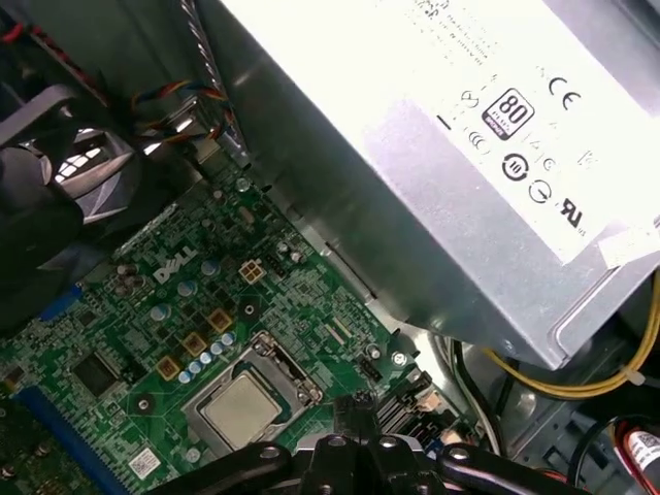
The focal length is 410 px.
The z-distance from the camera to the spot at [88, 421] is 8.5 inches.
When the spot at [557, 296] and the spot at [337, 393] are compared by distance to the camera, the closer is the spot at [557, 296].
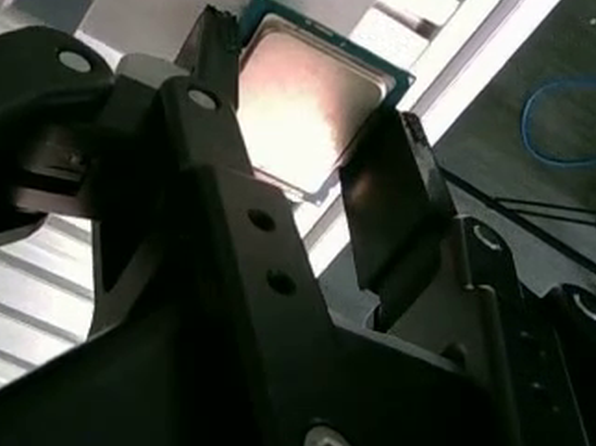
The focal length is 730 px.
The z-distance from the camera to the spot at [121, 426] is 2.6 inches.
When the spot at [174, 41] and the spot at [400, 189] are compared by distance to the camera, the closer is the spot at [400, 189].
